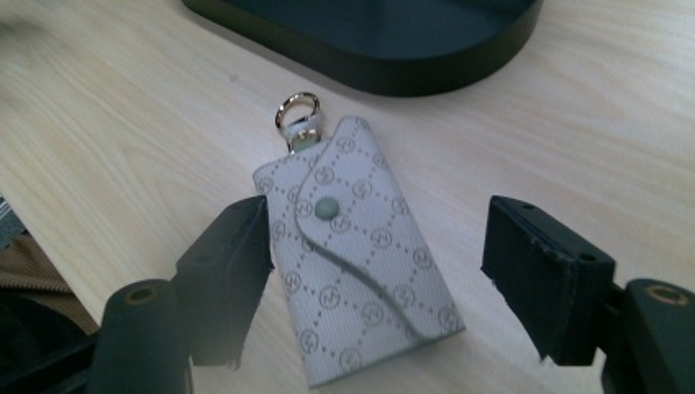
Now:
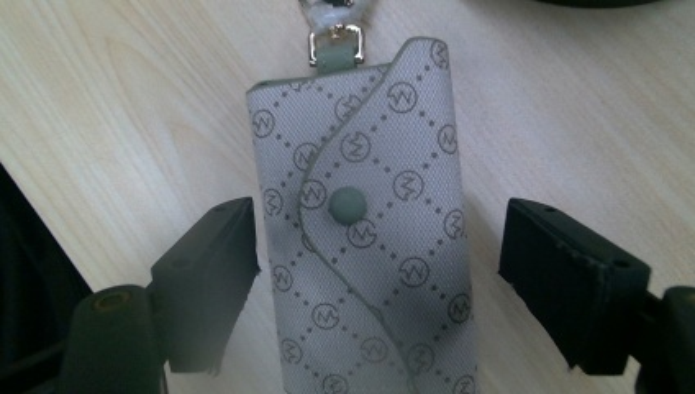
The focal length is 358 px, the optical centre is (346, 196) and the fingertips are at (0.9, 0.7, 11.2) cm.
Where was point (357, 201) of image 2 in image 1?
[332, 204]
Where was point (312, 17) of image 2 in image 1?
[287, 132]
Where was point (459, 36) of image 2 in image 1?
[376, 125]
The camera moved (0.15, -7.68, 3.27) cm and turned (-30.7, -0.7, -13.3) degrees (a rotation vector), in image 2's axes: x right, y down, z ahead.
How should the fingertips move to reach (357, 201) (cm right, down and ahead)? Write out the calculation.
Match in image 1: (332, 204)
Lens distortion: small
Corrected for the turn = (332, 204) rotated by (30.7, 0.7, 13.3) degrees = (358, -8)
Shift in y = -8 - 201 = -209 px
Pixels from centre = -8 - 196 = -204 px
Depth = (focal length · move down - pixels from centre · move ahead) / shift = (358 · (-7.68) - (-204) · 3.27) / (-209) = (-2749.44 - (-667.08)) / (-209) = -2082.36 / (-209) = 10.0 cm
Right of the camera = (x - centre x) · depth / focal length = (357 - 346) · 10.0 / 358 = 0.3 cm
Down from the camera = (y - centre y) · depth / focal length = (201 - 196) · 10.0 / 358 = 0.1 cm
Offset = (right, down, depth) - fingertips = (0.3, 0.1, 10.0) - (0.9, 0.7, 11.2) = (-0.6, -0.6, -1.2) cm
Would the fingertips close on that exact spot? yes
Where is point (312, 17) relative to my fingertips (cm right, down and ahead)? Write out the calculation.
Match in image 1: (287, 132)
Lens distortion: small
Corrected for the turn = (287, 132) rotated by (30.7, 0.7, 13.3) degrees = (323, -128)
Shift in y = -128 - 17 = -145 px
Pixels from centre = -128 - 196 = -324 px
Depth = (focal length · move down - pixels from centre · move ahead) / shift = (358 · (-7.68) - (-324) · 3.27) / (-145) = (-2749.44 - (-1059.48)) / (-145) = -1689.96 / (-145) = 11.7 cm
Right of the camera = (x - centre x) · depth / focal length = (312 - 346) · 11.7 / 358 = -1.1 cm
Down from the camera = (y - centre y) · depth / focal length = (17 - 196) · 11.7 / 358 = -5.8 cm
Offset = (right, down, depth) - fingertips = (-1.1, -5.8, 11.7) - (0.9, 0.7, 11.2) = (-2.0, -6.5, 0.5) cm
Would the fingertips close on that exact spot? no
